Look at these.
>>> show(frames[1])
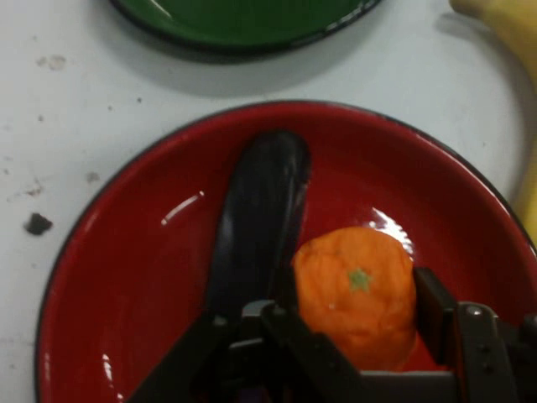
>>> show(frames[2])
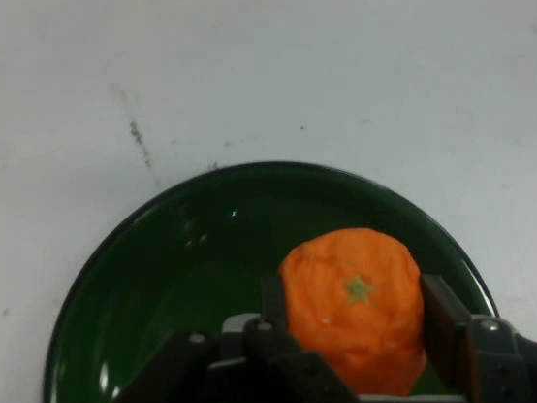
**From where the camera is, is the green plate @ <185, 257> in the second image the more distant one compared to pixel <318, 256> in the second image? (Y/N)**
Y

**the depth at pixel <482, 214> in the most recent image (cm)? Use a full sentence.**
From the look of it, pixel <482, 214> in the most recent image is 33.7 centimetres from the camera.

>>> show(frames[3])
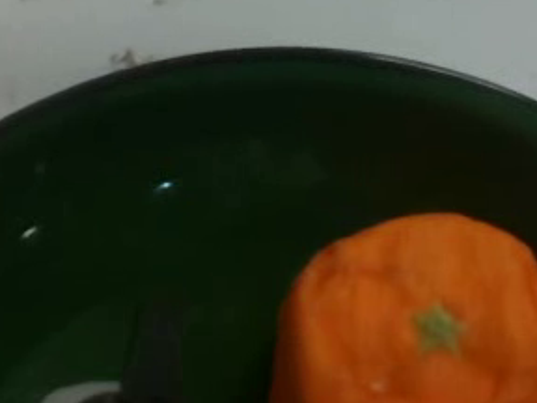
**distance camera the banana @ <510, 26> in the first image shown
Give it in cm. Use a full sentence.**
The banana @ <510, 26> in the first image shown sits 30.3 centimetres from the camera.

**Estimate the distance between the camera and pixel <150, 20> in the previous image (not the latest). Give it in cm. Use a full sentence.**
The estimated depth of pixel <150, 20> in the previous image (not the latest) from the camera is 41.7 centimetres.

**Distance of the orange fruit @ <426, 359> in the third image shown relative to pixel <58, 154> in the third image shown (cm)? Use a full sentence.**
As the crow flies, pixel <58, 154> in the third image shown to the orange fruit @ <426, 359> in the third image shown is 9.3 centimetres.

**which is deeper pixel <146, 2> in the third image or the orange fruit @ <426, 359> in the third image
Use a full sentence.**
Out of pixel <146, 2> in the third image and the orange fruit @ <426, 359> in the third image, the one further from the camera is pixel <146, 2> in the third image.

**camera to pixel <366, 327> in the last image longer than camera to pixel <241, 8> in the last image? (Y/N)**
N

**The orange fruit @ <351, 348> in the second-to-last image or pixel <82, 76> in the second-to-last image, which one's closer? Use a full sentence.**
Checking pixel <82, 76> in the second-to-last image against the orange fruit @ <351, 348> in the second-to-last image, the one with less depth is the orange fruit @ <351, 348> in the second-to-last image.

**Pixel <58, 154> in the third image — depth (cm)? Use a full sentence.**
The distance between the camera and pixel <58, 154> in the third image comes out to 24.0 centimetres.

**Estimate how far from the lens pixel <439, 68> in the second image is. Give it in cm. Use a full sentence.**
The distance between the camera and pixel <439, 68> in the second image comes out to 38.3 centimetres.

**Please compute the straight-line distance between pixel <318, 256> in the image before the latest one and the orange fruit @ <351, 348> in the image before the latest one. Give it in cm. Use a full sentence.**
Going straight from pixel <318, 256> in the image before the latest one to the orange fruit @ <351, 348> in the image before the latest one covers 3.1 centimetres.

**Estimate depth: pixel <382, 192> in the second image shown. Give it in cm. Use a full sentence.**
The camera is separated from pixel <382, 192> in the second image shown by 30.9 centimetres.

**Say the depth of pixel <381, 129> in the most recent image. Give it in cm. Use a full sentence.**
Pixel <381, 129> in the most recent image is at a depth of 24.0 centimetres.

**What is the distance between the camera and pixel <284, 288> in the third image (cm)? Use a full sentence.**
Measured from the camera, pixel <284, 288> in the third image is 24.7 centimetres away.

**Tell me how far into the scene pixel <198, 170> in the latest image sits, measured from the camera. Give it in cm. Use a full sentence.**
The distance between the lens and pixel <198, 170> in the latest image is 24.7 centimetres.

